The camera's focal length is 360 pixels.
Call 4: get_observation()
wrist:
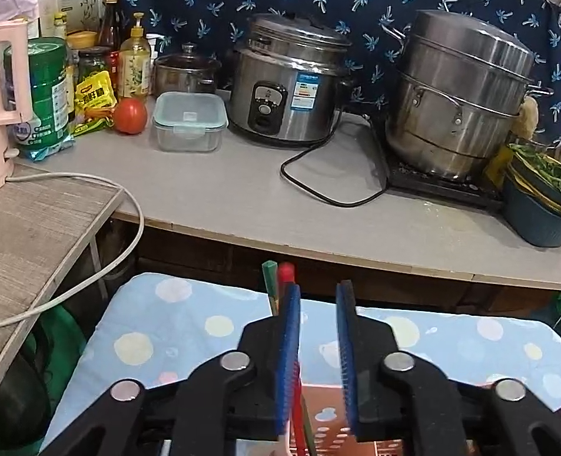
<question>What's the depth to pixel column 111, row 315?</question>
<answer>40.6 centimeters</answer>
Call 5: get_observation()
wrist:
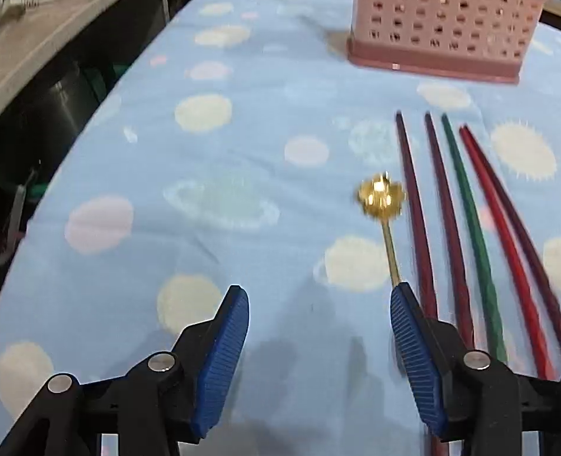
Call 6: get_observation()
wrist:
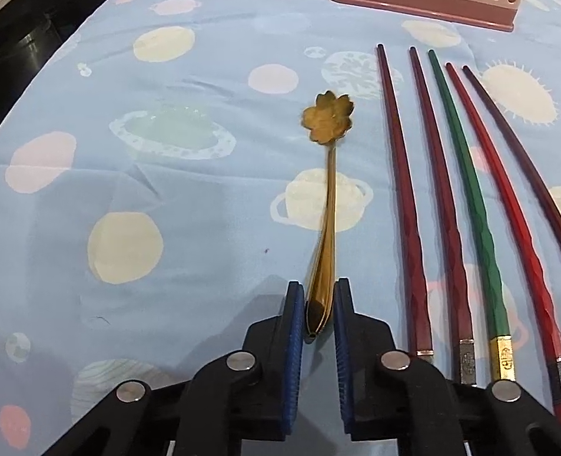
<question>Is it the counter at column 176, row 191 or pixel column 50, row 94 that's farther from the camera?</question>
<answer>pixel column 50, row 94</answer>
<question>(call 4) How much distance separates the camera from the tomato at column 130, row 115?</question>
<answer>67.3 centimeters</answer>
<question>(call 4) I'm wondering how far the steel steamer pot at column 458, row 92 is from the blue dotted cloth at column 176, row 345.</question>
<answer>60.8 centimeters</answer>
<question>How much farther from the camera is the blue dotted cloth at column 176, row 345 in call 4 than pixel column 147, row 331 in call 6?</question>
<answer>26.4 centimeters</answer>
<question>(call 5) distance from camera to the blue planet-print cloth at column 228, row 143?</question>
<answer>24.2 centimeters</answer>
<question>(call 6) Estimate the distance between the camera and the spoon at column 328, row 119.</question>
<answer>17.7 centimeters</answer>
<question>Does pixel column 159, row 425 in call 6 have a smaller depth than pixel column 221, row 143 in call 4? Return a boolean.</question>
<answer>true</answer>
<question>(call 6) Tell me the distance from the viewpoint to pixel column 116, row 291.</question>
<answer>13.3 centimeters</answer>
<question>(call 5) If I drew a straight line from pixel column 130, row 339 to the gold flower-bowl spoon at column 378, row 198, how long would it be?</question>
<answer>15.6 centimeters</answer>
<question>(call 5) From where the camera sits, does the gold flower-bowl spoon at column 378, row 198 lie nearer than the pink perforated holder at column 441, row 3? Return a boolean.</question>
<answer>true</answer>
